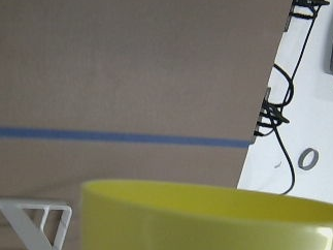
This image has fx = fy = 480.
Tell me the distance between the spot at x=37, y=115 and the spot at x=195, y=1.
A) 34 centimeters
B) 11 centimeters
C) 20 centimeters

C)

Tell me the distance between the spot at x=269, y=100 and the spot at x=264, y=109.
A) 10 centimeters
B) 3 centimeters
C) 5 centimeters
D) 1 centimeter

C)

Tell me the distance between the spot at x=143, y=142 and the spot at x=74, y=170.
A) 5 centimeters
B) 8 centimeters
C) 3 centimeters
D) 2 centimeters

B)

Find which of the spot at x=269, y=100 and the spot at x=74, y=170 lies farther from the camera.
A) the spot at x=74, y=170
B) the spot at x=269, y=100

B)

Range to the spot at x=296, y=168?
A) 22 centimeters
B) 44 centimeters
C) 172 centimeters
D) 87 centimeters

D)

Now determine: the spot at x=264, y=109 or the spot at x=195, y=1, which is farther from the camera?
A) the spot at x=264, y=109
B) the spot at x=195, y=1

A)

